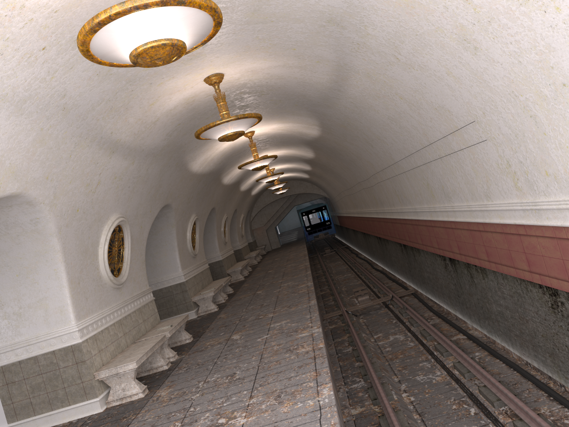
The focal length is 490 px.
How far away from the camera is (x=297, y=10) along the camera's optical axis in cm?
505

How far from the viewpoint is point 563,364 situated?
5.57 m

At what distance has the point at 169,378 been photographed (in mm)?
7310

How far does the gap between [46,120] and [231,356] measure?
4286 mm

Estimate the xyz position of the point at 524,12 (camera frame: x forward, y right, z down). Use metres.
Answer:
(3.34, 1.63, -1.36)

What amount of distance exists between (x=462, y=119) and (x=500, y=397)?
3.21 meters

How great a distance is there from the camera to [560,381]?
5774mm

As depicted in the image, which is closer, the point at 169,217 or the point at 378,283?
the point at 169,217

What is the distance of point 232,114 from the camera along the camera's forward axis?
9584 millimetres

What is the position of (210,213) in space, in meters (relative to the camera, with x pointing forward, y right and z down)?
(17.92, -2.70, 0.01)

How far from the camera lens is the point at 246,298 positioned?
1338 cm

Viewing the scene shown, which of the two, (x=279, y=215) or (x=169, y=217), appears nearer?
(x=169, y=217)

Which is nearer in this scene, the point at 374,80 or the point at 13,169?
the point at 13,169

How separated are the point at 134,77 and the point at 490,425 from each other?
225 inches

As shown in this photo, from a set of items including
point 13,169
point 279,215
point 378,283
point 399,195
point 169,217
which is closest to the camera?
point 13,169

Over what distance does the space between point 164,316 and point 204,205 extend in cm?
403

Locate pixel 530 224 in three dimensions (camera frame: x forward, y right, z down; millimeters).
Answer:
(5033, 2517, 116)

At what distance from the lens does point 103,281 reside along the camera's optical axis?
780 centimetres

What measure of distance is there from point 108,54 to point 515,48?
298cm

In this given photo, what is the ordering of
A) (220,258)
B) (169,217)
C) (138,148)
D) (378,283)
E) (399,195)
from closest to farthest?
(138,148) → (399,195) → (169,217) → (378,283) → (220,258)

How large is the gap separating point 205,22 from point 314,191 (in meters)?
27.8

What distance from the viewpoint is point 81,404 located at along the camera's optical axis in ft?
21.7

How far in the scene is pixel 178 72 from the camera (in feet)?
20.8
